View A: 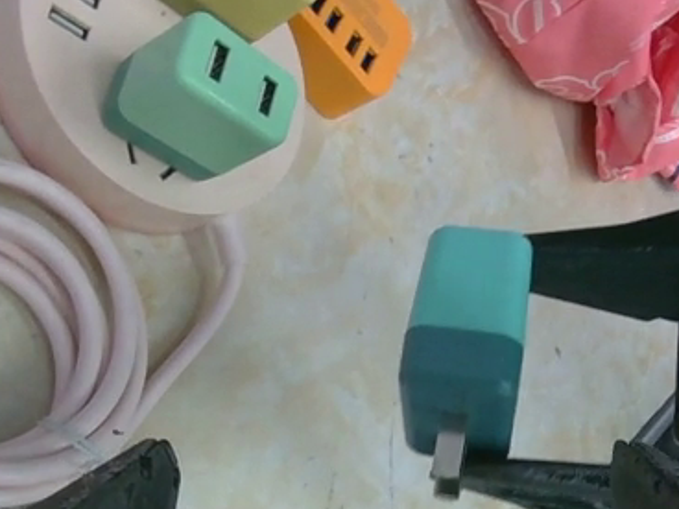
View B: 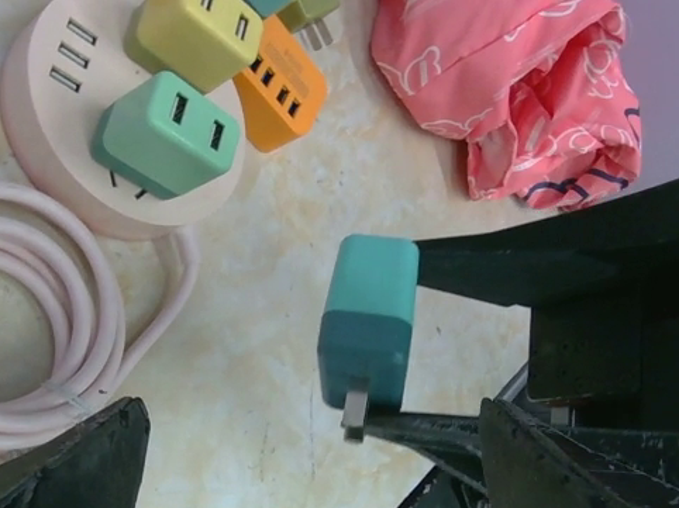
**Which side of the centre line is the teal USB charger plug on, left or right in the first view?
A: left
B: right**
A

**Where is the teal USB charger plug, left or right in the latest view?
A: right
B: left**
B

